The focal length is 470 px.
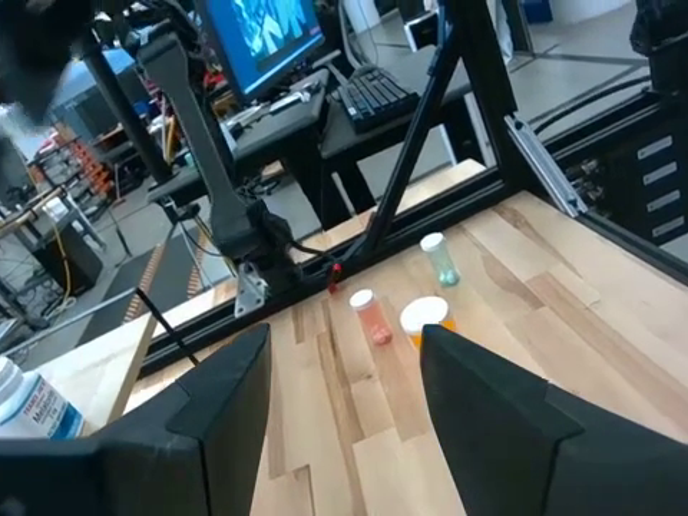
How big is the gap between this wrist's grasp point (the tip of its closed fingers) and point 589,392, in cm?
33.0

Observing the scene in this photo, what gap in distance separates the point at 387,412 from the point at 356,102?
828mm

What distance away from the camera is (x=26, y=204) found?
13.058ft

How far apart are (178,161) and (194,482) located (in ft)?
3.888

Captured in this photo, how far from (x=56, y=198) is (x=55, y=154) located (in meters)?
0.465

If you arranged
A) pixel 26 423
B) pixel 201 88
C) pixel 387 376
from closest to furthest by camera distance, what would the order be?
1. pixel 26 423
2. pixel 387 376
3. pixel 201 88

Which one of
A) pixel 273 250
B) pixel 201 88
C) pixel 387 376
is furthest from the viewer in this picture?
pixel 273 250

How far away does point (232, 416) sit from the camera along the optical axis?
0.070 meters

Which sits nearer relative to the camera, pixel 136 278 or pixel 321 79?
pixel 321 79

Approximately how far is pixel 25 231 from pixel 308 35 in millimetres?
3582

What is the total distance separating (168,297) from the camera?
2.972 meters

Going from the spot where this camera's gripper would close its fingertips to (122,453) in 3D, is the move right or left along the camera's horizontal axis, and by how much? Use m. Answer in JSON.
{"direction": "left", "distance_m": 0.019}

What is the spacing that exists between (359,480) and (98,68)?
103.3 centimetres

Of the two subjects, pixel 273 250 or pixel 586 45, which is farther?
pixel 586 45

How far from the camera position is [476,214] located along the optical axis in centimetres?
65.1

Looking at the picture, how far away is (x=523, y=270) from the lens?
1.698ft

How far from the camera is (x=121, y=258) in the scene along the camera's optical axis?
400.2 cm

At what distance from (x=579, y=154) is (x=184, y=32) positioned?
533 millimetres

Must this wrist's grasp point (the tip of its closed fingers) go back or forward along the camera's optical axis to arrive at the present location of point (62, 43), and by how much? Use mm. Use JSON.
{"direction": "forward", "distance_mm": 189}

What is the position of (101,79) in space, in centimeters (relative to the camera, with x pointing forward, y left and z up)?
(100.7, 55.1, 40.5)

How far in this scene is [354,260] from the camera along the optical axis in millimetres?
656

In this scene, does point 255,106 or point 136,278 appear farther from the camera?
point 136,278

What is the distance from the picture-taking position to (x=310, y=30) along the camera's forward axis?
1.312m

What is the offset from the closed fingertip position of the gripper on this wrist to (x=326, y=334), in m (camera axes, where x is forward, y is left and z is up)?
(0.465, 0.024, -0.075)

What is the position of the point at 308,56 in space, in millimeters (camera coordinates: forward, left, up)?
(1277, 99, 555)

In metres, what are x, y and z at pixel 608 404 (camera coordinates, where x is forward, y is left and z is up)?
(0.354, -0.193, -0.108)

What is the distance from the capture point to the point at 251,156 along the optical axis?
99.8cm
